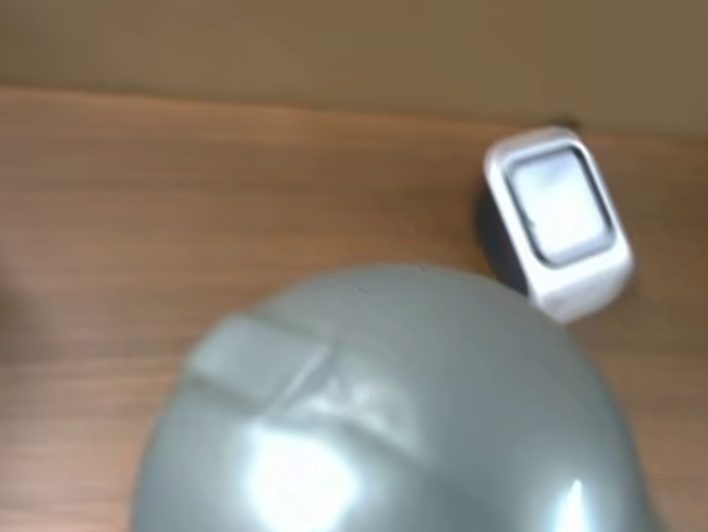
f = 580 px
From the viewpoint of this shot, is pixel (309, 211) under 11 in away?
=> no
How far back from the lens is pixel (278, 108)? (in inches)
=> 21.1 in, roughly.
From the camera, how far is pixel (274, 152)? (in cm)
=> It's 50.9 cm away.
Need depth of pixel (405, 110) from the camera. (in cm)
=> 53.8 cm or so.
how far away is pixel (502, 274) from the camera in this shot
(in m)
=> Approximately 0.436 m.
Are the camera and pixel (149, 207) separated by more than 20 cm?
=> yes
